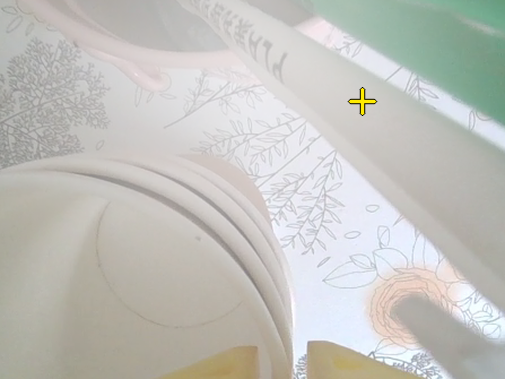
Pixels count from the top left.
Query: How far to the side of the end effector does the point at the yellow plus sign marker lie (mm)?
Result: Centering the tool tip on the point at the yellow plus sign marker calls for a sideways translation of 8 millimeters to the right.
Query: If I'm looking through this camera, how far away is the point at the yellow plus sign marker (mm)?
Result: The camera is separated from the point at the yellow plus sign marker by 49 millimeters.
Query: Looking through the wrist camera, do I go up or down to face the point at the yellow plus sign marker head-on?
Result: In image space, the end effector points at the point at the yellow plus sign marker after moving up.
